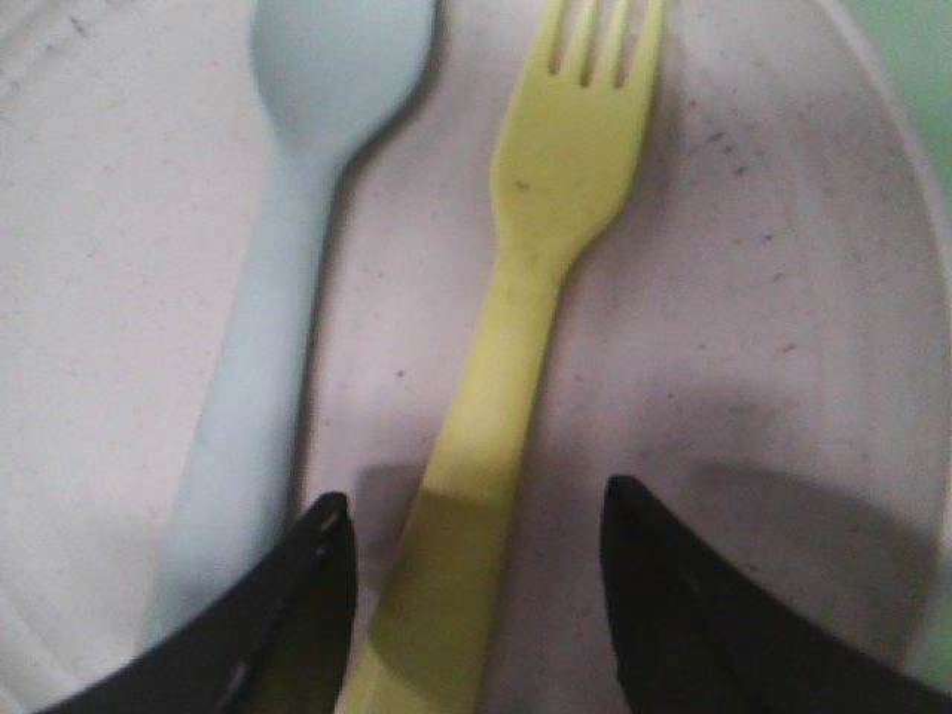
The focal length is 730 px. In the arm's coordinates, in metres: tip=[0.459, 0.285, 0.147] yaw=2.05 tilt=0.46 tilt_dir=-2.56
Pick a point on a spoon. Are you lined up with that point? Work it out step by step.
Spoon: at (275, 329)
Going straight down, the gripper lands at: (492, 534)
Gap right in the image ~ -0.037 m
Gap up in the image ~ 0.036 m
Image right, in the arm's axes = (cos(yaw), sin(yaw)) = (cos(2.05), sin(2.05)) = (-0.461, 0.887)
Image up, in the arm's axes = (-sin(yaw), cos(yaw)) = (-0.887, -0.461)
Move = gap right * image right + gap up * image up = -0.037 * (-0.461, 0.887) + 0.036 * (-0.887, -0.461) = (-0.015, -0.049) m
Target = tip + move = (0.459, 0.285) + (-0.015, -0.049) = (0.444, 0.236) m
Distance to move = sqrt((-0.015)**2 + (-0.049)**2) = 0.051 m
Lined up (within 0.02 m)? 0.051 >= 0.02, so no
